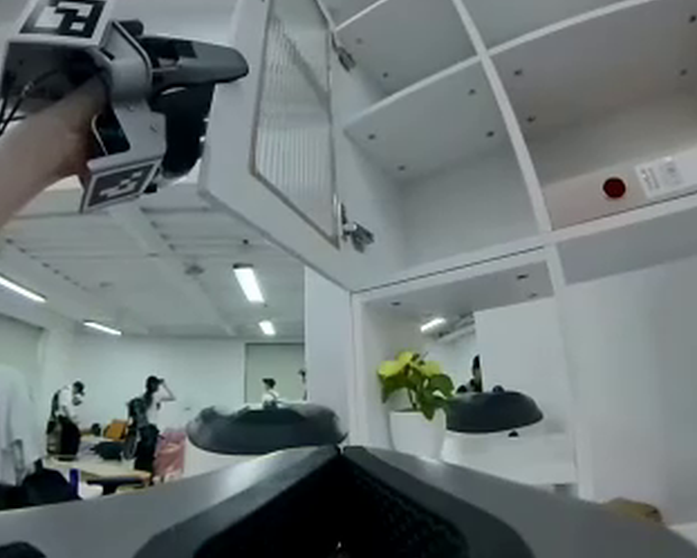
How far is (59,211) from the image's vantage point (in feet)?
7.233

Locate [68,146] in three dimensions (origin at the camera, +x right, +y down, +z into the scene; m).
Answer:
(-0.201, -0.096, 0.194)

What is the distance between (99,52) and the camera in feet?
0.546

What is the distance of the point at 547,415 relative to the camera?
1150mm

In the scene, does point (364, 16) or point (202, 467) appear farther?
point (202, 467)

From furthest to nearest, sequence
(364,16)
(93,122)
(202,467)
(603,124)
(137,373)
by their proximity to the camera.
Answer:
(137,373)
(202,467)
(364,16)
(603,124)
(93,122)

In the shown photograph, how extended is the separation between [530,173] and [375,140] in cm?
33.3

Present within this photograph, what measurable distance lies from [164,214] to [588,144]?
107.50 inches

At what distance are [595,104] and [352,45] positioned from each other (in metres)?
0.547

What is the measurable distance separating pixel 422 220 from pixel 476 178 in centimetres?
14.3

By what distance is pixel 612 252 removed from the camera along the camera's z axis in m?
0.371

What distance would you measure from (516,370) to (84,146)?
1.579 metres

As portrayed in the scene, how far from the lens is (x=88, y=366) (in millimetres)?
4087

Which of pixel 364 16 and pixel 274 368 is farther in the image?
pixel 274 368

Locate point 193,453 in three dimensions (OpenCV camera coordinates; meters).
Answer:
(-0.436, 0.494, 0.844)

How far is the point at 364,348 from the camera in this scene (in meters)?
0.466

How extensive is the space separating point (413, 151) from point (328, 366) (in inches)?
50.04

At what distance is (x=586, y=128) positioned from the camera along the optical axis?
549 mm

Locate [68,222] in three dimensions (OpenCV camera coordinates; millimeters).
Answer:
(-2412, -493, 2407)

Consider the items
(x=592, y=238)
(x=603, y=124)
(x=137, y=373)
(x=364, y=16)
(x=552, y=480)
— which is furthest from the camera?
(x=137, y=373)

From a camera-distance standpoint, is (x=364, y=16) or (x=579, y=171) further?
(x=364, y=16)

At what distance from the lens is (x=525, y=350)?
1.344 meters

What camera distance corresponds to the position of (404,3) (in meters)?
0.619
